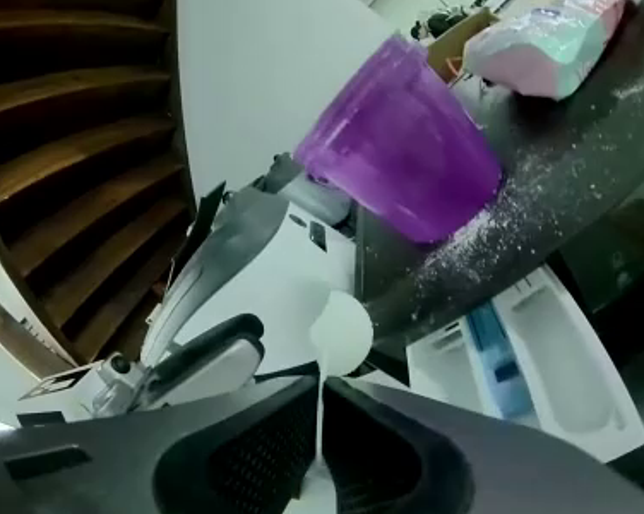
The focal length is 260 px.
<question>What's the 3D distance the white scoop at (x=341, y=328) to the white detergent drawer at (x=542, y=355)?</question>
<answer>165 mm</answer>
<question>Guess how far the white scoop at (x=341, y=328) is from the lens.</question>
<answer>138 mm</answer>
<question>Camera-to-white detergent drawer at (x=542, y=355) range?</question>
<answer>159 mm</answer>
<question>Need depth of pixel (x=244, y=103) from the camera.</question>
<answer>1385 mm</answer>
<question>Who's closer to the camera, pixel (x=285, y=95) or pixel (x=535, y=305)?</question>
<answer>pixel (x=535, y=305)</answer>
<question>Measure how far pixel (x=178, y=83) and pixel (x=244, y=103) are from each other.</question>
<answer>444 mm</answer>
